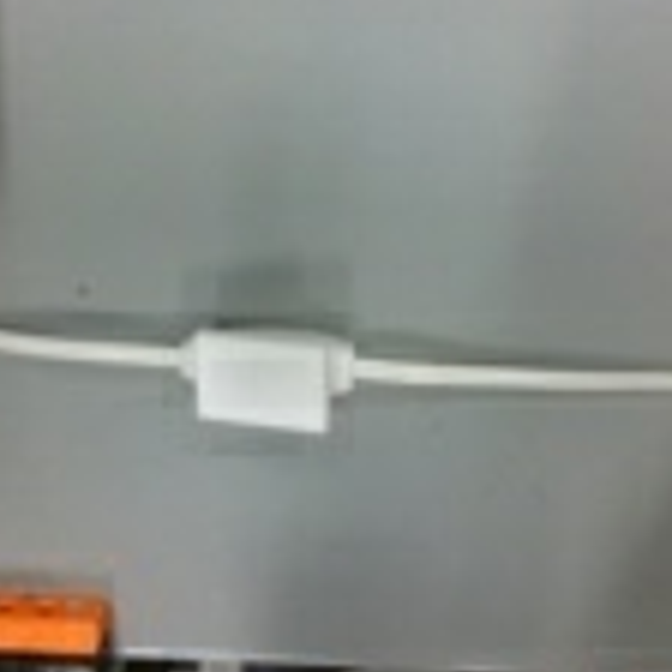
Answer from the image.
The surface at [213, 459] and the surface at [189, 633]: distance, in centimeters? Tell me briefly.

That's roughly 7.6 centimeters.

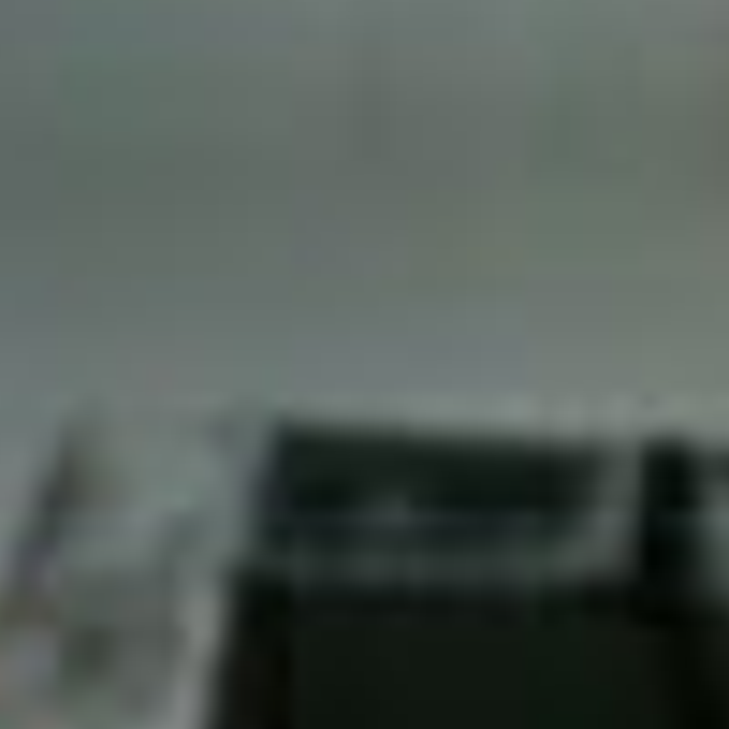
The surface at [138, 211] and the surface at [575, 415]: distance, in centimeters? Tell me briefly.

That's roughly 4.1 centimeters.

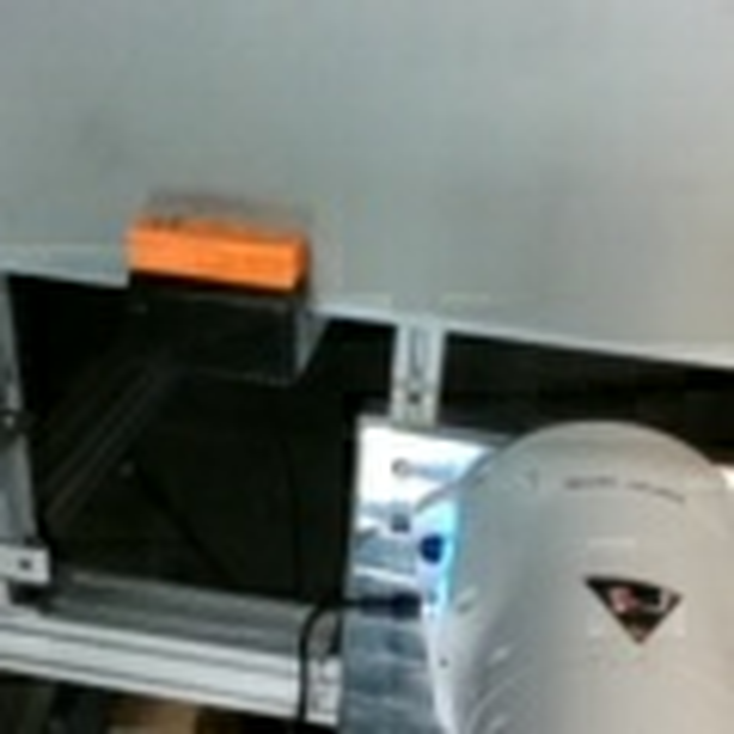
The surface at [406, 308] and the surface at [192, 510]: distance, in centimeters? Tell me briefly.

That's roughly 73.9 centimeters.

